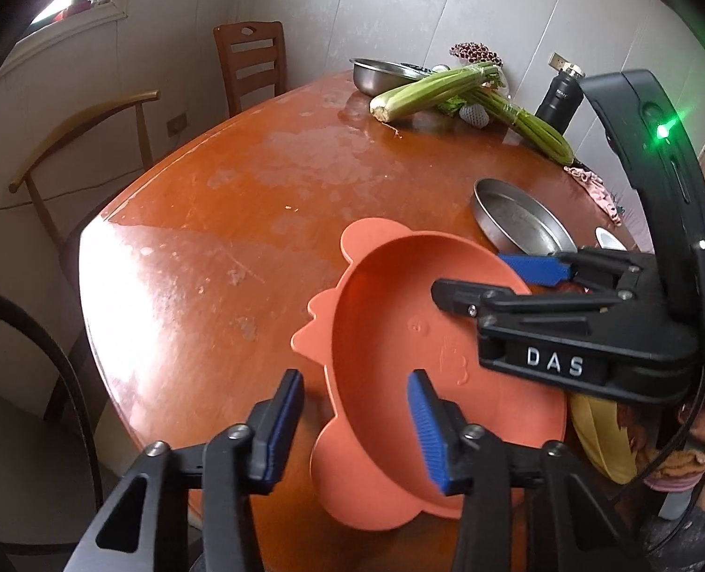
Q: What is the depth value of the round wooden table seen at 219,200 (mm)?
A: 199 millimetres
Q: I need to know which of point 117,211 and point 531,427 is farther from the camera.
A: point 117,211
Q: How far away does point 297,165 sit from the point where this was shot (mm)?
A: 246 millimetres
Q: Tell me the distance from the camera to point 207,201. (Unit: mm)
A: 196 millimetres
Q: From where this photo was taken, how far away is point 456,343 (mm)?
A: 154 millimetres
Q: How far away from the viewer does point 208,318 sit (mm)?
A: 139 millimetres
